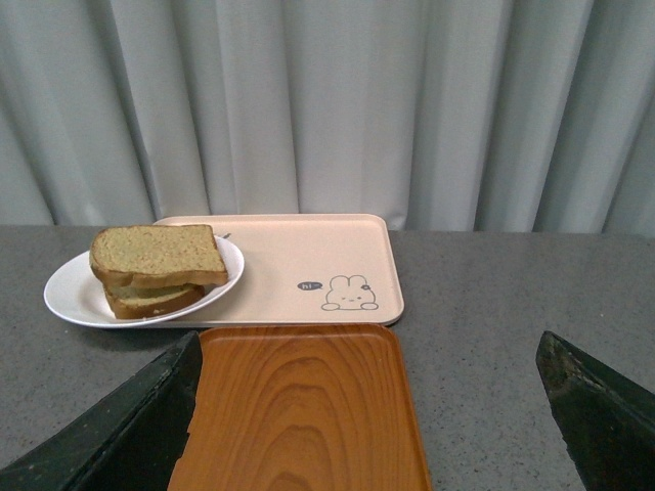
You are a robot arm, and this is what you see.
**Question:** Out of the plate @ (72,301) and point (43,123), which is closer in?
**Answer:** the plate @ (72,301)

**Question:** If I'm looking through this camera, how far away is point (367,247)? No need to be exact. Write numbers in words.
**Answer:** sixty centimetres

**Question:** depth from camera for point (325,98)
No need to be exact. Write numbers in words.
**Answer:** fifty-seven centimetres

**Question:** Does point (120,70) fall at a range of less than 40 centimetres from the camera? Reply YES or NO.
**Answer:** NO

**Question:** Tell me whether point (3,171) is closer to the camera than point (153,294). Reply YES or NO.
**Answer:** NO

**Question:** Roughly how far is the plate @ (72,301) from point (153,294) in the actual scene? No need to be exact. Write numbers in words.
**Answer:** ten centimetres

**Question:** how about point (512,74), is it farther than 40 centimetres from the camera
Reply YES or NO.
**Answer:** YES

